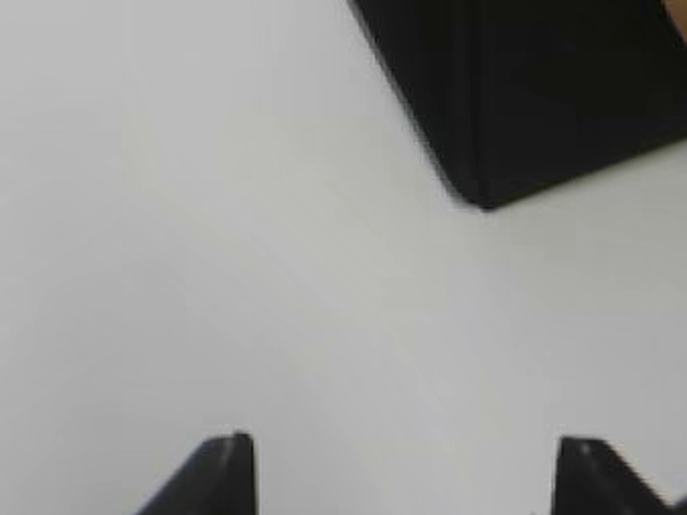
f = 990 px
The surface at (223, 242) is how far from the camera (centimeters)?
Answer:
32.0
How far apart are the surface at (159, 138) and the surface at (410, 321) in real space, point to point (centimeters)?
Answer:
10.9
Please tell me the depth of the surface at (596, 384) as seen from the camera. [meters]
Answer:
0.293
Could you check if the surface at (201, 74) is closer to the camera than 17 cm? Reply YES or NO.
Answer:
NO
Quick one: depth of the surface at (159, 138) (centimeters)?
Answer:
34.1
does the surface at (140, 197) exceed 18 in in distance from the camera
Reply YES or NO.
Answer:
NO
